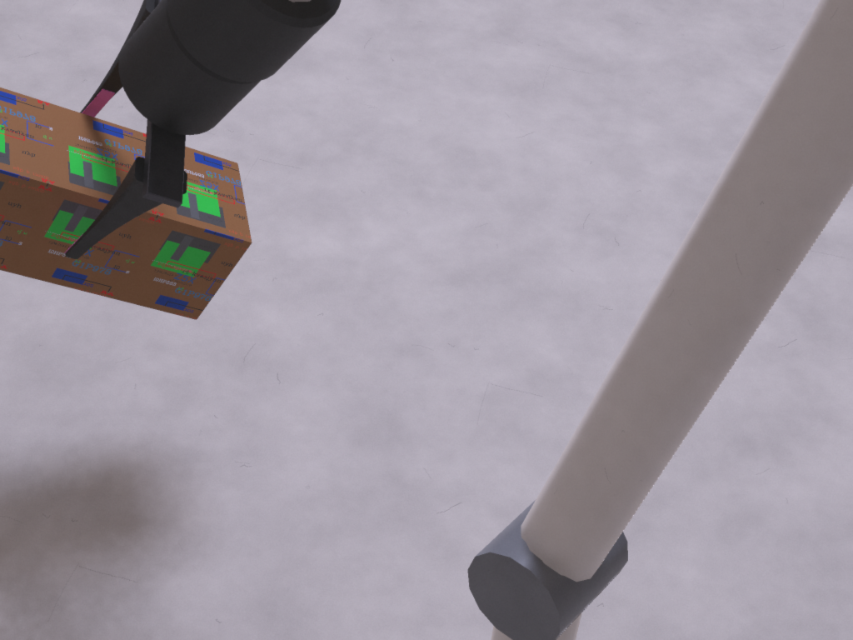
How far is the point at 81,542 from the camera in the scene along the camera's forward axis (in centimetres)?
97.0

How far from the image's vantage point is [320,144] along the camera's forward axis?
4.379ft

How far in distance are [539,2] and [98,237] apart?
85.1 centimetres

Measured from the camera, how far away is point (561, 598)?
718 mm

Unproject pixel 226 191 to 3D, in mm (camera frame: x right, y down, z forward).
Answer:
(-119, -77, 904)

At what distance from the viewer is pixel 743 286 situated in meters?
0.566

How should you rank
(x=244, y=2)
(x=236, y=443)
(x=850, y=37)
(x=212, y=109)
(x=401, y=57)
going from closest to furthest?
1. (x=850, y=37)
2. (x=244, y=2)
3. (x=212, y=109)
4. (x=236, y=443)
5. (x=401, y=57)

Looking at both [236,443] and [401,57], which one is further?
[401,57]

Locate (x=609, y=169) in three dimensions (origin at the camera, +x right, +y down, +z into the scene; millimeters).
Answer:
(163, -134, 1343)

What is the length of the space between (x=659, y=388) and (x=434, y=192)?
69.6 centimetres

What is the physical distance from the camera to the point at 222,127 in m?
1.341

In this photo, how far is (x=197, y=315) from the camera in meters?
0.923

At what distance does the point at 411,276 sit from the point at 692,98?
1.315 feet

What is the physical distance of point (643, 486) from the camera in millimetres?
669

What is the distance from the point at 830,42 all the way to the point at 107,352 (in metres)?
0.724

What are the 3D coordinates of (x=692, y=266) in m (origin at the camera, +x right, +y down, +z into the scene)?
(0.102, -0.021, 0.577)

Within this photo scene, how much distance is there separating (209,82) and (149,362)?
16.43 inches

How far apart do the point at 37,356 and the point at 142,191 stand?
376 millimetres

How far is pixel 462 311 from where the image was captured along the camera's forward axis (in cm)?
117.7

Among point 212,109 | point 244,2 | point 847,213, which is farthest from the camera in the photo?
point 847,213

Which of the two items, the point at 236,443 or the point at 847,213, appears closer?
the point at 236,443

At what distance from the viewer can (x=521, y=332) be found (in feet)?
3.818

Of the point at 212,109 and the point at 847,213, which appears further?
the point at 847,213
